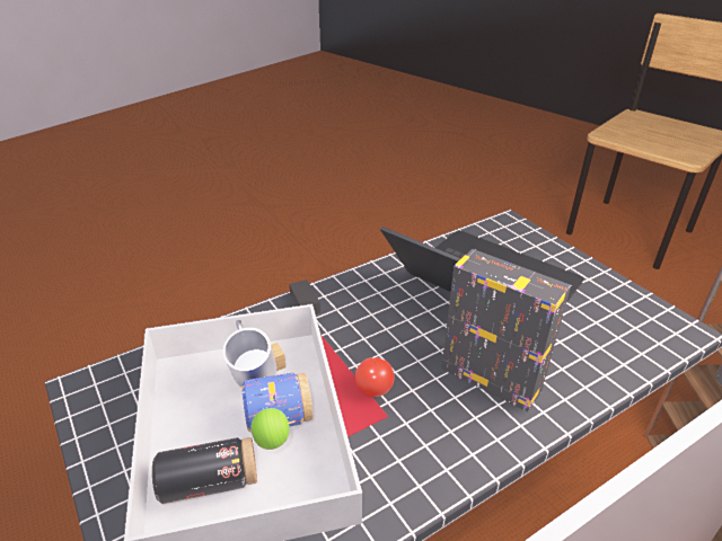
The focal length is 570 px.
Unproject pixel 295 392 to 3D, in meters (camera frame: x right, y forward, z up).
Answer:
(-0.102, 0.884, -0.190)

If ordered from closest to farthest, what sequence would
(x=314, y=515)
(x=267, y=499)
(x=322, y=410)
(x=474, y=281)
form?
(x=314, y=515) → (x=267, y=499) → (x=474, y=281) → (x=322, y=410)

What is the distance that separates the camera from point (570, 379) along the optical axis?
1018 millimetres

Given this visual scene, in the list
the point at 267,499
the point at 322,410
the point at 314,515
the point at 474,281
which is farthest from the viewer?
the point at 322,410

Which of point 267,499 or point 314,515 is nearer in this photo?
point 314,515

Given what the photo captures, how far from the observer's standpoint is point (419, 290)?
4.017 ft

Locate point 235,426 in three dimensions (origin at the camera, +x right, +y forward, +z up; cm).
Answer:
(-20.5, 92.7, -25.5)

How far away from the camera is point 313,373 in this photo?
1023mm

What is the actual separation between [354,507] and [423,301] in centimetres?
51.4

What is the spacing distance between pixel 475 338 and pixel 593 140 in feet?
5.39

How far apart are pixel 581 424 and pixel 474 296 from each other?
278mm

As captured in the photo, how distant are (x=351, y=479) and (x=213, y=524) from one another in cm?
19.5

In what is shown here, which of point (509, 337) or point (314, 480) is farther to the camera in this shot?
point (509, 337)

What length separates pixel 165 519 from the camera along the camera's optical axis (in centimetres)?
79.7

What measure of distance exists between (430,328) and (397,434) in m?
0.27

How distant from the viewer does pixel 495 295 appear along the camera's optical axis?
87.9 centimetres

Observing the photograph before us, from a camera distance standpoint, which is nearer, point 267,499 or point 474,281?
point 267,499

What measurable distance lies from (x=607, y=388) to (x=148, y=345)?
2.634 feet

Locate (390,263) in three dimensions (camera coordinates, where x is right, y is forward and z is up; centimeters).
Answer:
(6.8, 130.5, 1.6)

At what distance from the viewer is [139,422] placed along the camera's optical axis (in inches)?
33.24

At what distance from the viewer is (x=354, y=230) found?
8.458ft

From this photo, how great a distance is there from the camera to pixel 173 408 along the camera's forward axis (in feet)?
3.14

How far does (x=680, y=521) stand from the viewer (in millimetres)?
956
